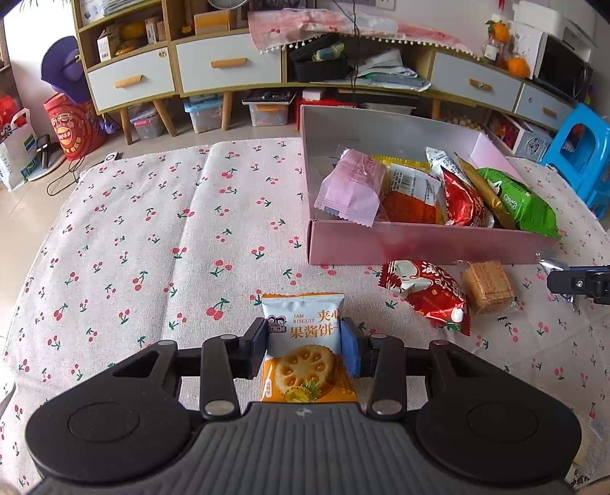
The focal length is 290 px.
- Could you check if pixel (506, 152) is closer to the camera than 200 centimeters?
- yep
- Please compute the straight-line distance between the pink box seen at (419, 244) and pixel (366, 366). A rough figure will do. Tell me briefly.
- The distance is about 11 centimeters.
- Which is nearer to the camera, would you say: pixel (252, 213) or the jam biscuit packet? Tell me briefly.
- It looks like the jam biscuit packet is nearer.
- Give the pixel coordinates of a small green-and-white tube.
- I can't answer that: there isn't a small green-and-white tube in the photo.
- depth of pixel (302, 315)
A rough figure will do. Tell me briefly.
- Pixel (302, 315) sits about 14 centimeters away.
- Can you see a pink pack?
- yep
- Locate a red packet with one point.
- (427, 293)
